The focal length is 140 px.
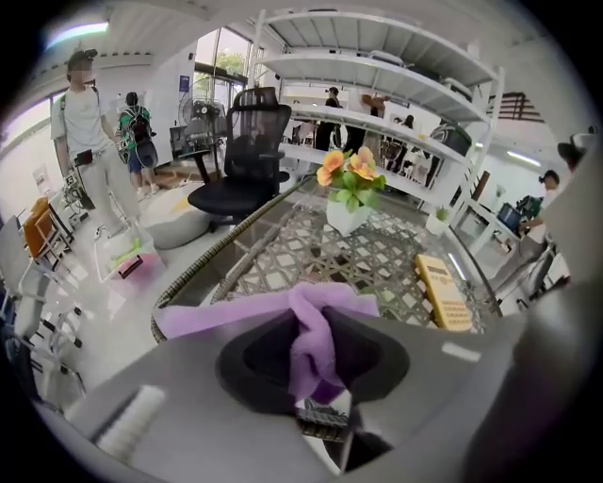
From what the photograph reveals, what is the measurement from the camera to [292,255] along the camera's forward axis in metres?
0.23

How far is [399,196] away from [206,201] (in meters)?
2.07

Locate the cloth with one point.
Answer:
(317, 322)

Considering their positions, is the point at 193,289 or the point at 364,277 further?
the point at 364,277

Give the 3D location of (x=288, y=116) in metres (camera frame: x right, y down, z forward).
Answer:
(-0.101, -0.841, 0.783)

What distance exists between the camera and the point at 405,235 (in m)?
0.33

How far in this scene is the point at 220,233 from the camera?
115.4cm

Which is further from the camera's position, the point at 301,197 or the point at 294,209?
the point at 301,197

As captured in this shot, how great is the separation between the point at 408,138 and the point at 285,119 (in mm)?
967

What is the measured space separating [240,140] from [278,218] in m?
0.98

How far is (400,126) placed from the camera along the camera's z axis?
69.5 cm

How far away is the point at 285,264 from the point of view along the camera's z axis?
212 millimetres

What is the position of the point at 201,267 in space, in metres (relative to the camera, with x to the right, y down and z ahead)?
(-0.143, 0.039, 0.171)

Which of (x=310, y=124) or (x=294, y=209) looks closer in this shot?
(x=294, y=209)

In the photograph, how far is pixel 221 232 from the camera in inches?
45.68

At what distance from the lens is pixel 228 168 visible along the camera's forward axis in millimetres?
965

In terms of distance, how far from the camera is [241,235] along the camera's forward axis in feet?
0.77

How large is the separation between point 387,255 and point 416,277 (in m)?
0.07
